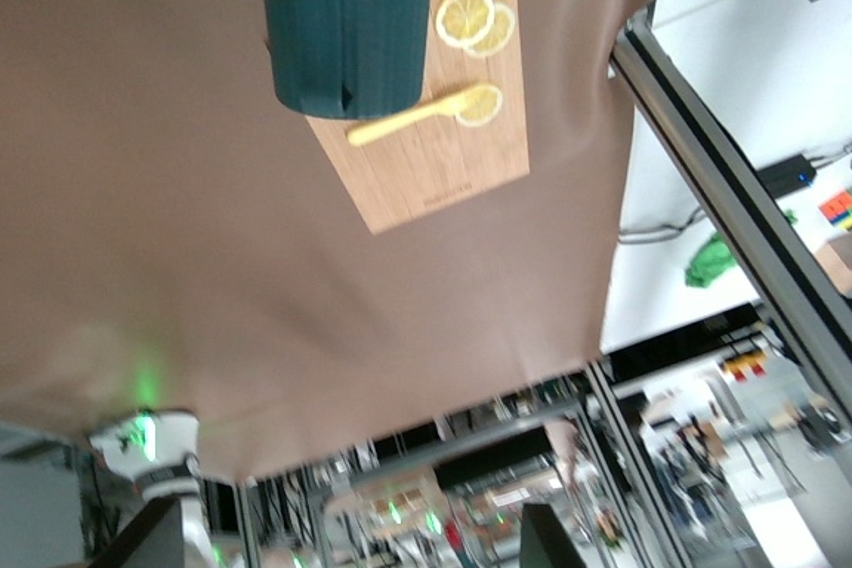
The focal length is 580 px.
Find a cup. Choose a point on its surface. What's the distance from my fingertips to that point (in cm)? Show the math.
Where the fingertips would meet: pixel (353, 533), depth ≈ 16.4 cm
Cup: pixel (345, 28), depth ≈ 23.5 cm
Forward = object depth - fingertip depth = 23.5 - 16.4 = 7.1 cm
Right of the fingertips ≈ -0.8 cm
Down from the fingertips ≈ -18.1 cm
Total distance = √(forward² + right² + down²) = √(7.1² + (-0.8)² + (-18.1)²) = 19.5 cm
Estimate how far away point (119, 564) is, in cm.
11.7
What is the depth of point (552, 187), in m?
0.87
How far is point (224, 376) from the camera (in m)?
1.12
